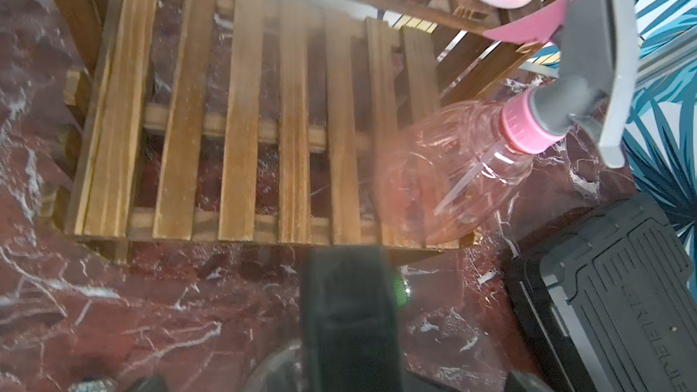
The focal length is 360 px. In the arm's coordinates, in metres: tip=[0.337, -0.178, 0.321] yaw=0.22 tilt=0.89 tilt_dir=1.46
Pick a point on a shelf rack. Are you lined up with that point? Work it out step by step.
Shelf rack: pixel (242, 113)
Spot straight below the gripper: (219, 346)
Gap right in the picture ≈ -0.013 m (measured in the arm's xy plane; from this camera angle, the point appears right of the landing spot)
Gap up in the picture ≈ 0.160 m
Picture right, in the arm's axes = (cos(yaw), sin(yaw)) = (cos(0.22), sin(0.22)) = (0.976, 0.218)
Picture up, in the arm's axes = (-sin(yaw), cos(yaw)) = (-0.218, 0.976)
Move = gap right · picture right + gap up · picture up = -0.013 · (0.976, 0.218) + 0.160 · (-0.218, 0.976) = (-0.048, 0.153) m
Goal = tip + move = (0.337, -0.178) + (-0.048, 0.153) = (0.289, -0.025) m
Length of the move = √((-0.048)² + 0.153²) = 0.160 m
Lined up (within 0.02 m)? 0.160 ≥ 0.02, so no
